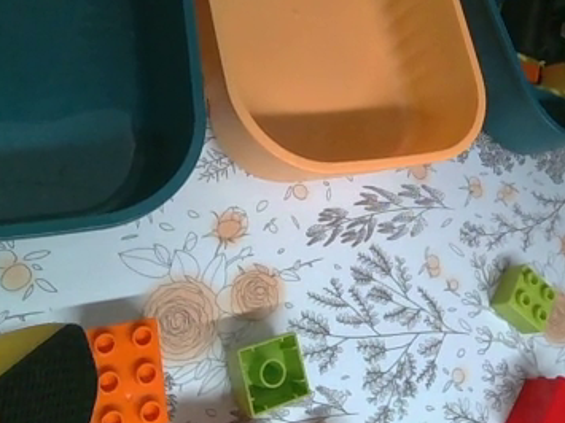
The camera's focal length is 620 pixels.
Q1. Quick check: fingertips to the green brick located at <264, 369>, along the approach axis, how far? Report lengths in millimetres.
A1. 154 millimetres.

Q2. Compute the left/right, up/down and forward/back components of the move to the orange brick located at <129, 407>, in the hand frame. Report lengths in millimetres.
A2. 102 millimetres left, 156 millimetres down and 117 millimetres forward.

Q3. Which way to the green brick located at <264, 369> from the tool tip, left or right?
A3. Left.

